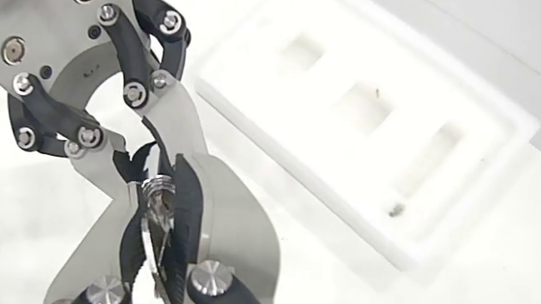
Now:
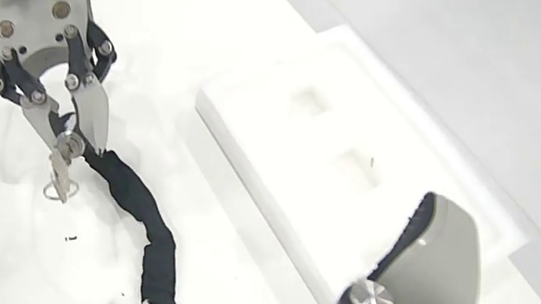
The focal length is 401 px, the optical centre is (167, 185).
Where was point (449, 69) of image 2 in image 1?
out of view
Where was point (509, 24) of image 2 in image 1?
out of view
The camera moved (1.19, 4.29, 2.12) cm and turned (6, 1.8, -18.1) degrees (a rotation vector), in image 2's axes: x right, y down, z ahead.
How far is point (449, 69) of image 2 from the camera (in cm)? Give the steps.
In image 1: out of view, so can't triangulate
Estimated depth ~ 122.2 cm
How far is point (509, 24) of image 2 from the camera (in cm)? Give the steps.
In image 1: out of view, so can't triangulate
Estimated depth ~ 129.7 cm
